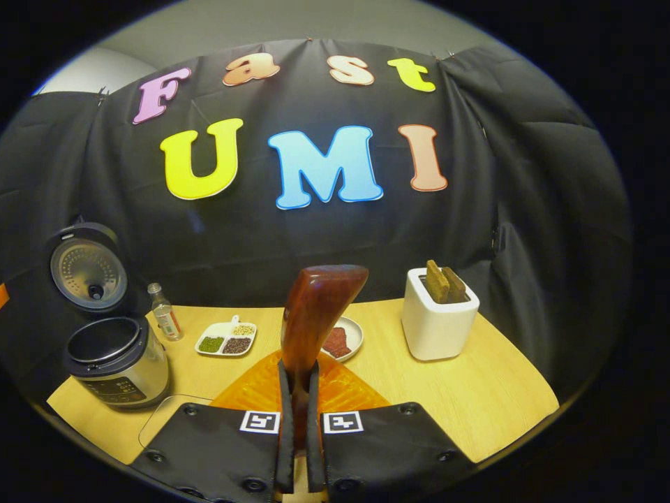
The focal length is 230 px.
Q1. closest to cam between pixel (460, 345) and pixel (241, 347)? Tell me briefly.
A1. For pixel (460, 345) versus pixel (241, 347), closer to the camera is pixel (460, 345).

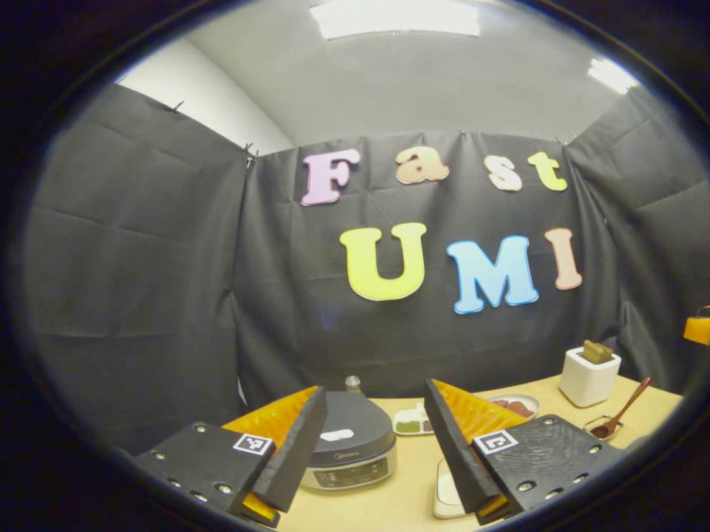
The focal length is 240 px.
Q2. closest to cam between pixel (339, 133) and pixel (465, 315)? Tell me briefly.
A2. For pixel (339, 133) versus pixel (465, 315), closer to the camera is pixel (465, 315).

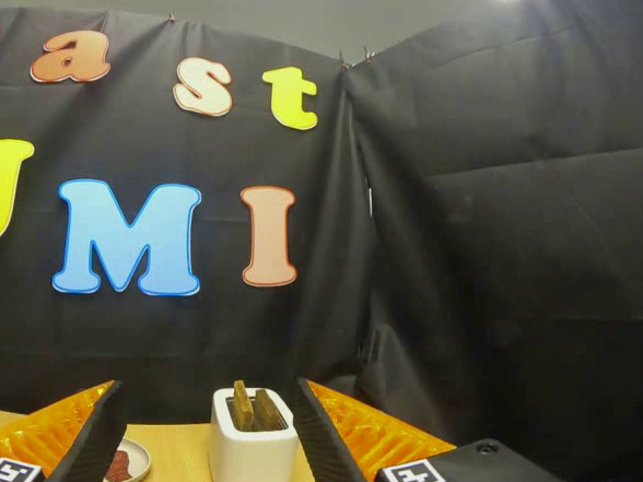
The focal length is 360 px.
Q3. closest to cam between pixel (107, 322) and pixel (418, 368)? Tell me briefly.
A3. For pixel (107, 322) versus pixel (418, 368), closer to the camera is pixel (107, 322).

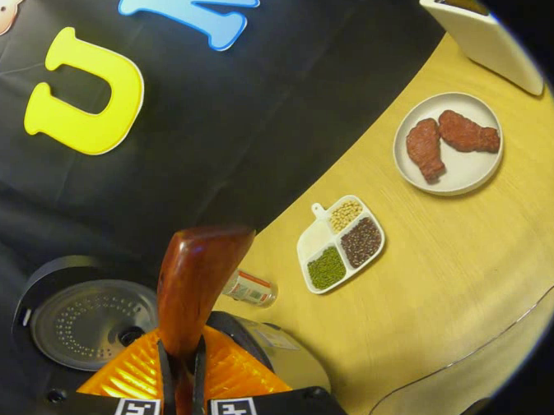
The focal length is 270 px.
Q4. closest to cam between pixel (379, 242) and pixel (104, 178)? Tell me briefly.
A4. For pixel (379, 242) versus pixel (104, 178), closer to the camera is pixel (379, 242).

